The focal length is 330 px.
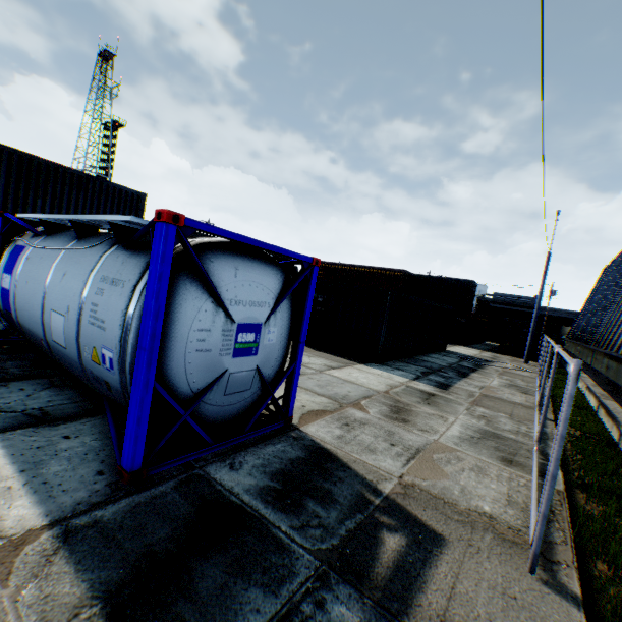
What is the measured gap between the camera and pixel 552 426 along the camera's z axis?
28.8 ft

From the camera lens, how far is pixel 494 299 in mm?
64916

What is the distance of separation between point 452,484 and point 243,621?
358 cm

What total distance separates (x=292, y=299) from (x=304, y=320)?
419 mm

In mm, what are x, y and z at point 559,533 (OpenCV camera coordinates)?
(3078, 2767, 4102)

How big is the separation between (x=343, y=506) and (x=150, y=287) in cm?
335

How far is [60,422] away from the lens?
14.9 ft

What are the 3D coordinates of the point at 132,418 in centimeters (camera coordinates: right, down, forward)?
(-197, 119, 357)

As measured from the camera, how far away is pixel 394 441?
5.98m

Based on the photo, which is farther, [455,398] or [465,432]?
[455,398]

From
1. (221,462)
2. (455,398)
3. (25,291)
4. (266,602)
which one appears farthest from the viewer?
(455,398)

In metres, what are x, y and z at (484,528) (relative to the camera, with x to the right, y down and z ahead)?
(2.06, 2.60, 3.93)

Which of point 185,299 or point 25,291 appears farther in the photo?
point 25,291

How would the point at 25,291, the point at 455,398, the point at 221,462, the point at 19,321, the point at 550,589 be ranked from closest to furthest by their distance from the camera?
the point at 550,589, the point at 221,462, the point at 25,291, the point at 19,321, the point at 455,398

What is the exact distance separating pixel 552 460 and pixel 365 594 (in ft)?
7.25

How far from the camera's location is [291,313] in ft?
18.8

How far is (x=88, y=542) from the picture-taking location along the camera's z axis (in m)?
2.77

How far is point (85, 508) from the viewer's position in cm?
312

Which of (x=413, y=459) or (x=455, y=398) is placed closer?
(x=413, y=459)

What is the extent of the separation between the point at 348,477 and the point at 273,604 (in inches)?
83.5

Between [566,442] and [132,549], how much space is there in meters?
9.21

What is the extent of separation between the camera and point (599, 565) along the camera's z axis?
3933 millimetres

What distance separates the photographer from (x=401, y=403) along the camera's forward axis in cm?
838
